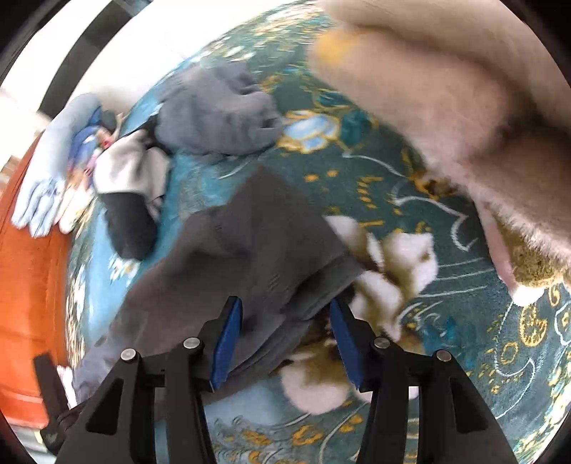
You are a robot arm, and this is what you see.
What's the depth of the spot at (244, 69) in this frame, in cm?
Estimated at 23.1 centimeters.

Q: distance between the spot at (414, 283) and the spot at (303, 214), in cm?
My estimate is 9.1 centimeters.

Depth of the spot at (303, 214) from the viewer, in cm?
14.7 centimeters or so.

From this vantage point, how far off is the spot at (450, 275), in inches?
Its depth is about 4.6 inches.

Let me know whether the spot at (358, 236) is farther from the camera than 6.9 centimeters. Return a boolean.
true

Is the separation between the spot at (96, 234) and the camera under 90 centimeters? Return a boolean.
true

